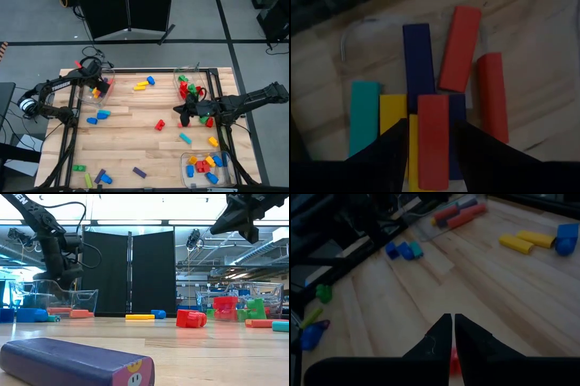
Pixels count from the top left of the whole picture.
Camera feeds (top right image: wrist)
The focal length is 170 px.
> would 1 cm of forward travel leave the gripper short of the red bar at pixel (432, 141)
Yes
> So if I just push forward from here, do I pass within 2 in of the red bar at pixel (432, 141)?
Yes
